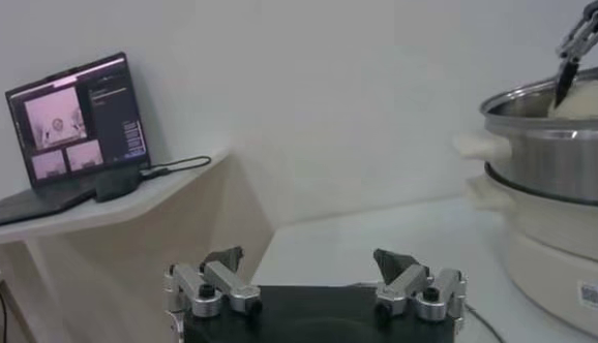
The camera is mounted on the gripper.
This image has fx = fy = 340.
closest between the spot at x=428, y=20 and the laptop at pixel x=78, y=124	the spot at x=428, y=20
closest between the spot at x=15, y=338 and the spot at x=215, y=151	the spot at x=215, y=151
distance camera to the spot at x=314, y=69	688 mm
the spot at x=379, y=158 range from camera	712 mm
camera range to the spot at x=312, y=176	749 mm
